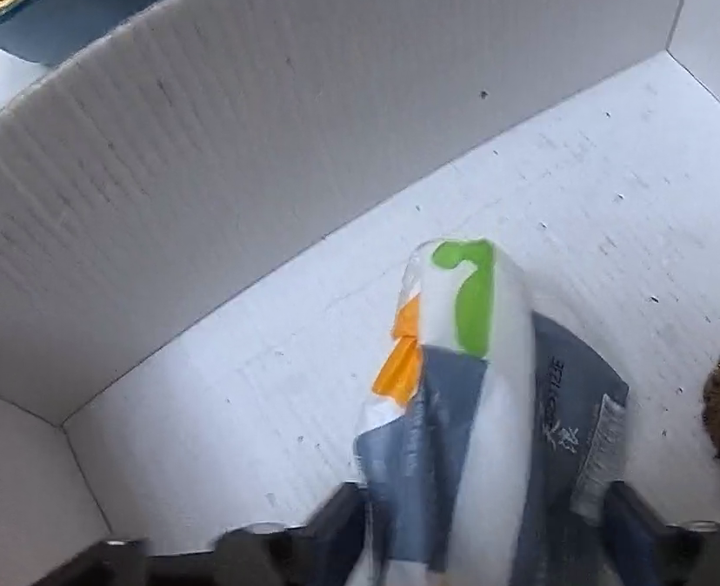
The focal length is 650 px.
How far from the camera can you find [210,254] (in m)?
0.189

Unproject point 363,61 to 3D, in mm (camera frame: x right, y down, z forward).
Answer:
(-1, -61, 164)

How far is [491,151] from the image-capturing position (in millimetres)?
221

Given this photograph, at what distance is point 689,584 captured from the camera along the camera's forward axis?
0.073 meters

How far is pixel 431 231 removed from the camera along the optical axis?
0.695 ft

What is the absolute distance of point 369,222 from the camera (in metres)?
0.217

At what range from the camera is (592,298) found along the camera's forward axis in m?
0.195

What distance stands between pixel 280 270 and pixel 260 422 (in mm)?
50

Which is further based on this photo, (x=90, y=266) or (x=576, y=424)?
(x=90, y=266)

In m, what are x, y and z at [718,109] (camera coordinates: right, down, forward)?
(0.135, -0.074, 0.218)

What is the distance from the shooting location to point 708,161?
20.9cm

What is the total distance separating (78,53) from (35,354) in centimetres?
9.0

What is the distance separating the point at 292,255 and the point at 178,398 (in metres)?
0.059

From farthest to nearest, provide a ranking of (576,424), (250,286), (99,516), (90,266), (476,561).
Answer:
(250,286) > (99,516) > (90,266) > (576,424) > (476,561)

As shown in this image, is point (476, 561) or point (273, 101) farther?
point (273, 101)

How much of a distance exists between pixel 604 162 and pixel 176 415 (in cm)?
16.7

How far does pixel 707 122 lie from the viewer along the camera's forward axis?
0.216 metres

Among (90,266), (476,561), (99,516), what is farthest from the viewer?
(99,516)

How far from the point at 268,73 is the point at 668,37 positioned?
166 mm

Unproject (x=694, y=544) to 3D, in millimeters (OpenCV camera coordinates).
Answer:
(53, 41, 90)

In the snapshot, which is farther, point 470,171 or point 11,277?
point 470,171

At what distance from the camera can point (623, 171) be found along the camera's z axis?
0.694 ft
